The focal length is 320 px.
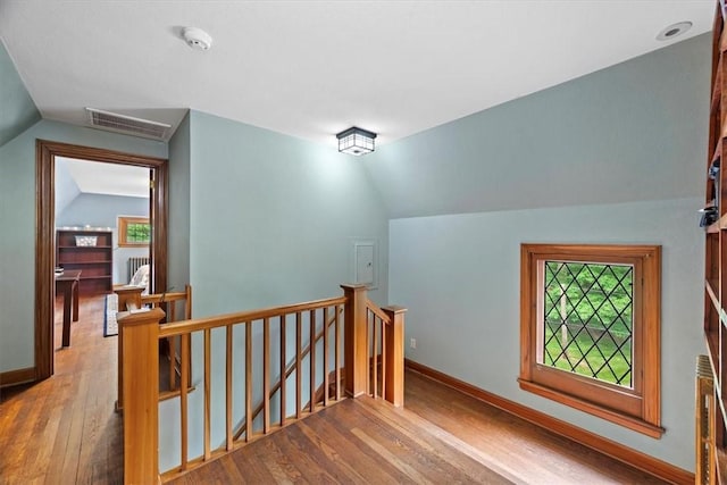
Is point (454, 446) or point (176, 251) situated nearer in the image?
point (454, 446)

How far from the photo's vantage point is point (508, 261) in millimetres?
3395

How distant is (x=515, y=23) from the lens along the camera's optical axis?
5.08ft

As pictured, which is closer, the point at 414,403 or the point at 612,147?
the point at 612,147

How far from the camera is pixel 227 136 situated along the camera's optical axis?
2877 millimetres

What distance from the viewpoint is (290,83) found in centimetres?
220

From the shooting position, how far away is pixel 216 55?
1859 millimetres

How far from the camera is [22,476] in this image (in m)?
1.80

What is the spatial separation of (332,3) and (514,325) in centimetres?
319

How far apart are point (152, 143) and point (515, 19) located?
3.51 metres

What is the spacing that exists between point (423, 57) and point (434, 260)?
105 inches

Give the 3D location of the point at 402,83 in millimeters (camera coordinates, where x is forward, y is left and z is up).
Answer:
(2160, -264, 1073)

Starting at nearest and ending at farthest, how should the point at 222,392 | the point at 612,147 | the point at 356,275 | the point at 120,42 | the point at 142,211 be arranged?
1. the point at 120,42
2. the point at 612,147
3. the point at 222,392
4. the point at 356,275
5. the point at 142,211

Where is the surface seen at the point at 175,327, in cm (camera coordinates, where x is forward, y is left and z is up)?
(167, 98, -44)

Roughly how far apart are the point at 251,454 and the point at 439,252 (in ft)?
9.67

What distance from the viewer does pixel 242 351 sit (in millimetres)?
2994

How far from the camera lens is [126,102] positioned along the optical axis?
252 cm

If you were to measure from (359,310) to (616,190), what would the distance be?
7.43 ft

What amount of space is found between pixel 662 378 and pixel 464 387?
5.93ft

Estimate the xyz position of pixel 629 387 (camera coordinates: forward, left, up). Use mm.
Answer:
(2658, -2211, -1207)

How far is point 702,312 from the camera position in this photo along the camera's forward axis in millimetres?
2266

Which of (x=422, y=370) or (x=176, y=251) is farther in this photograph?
(x=422, y=370)

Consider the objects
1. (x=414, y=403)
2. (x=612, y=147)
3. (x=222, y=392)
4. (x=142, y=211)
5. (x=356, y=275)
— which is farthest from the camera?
(x=142, y=211)
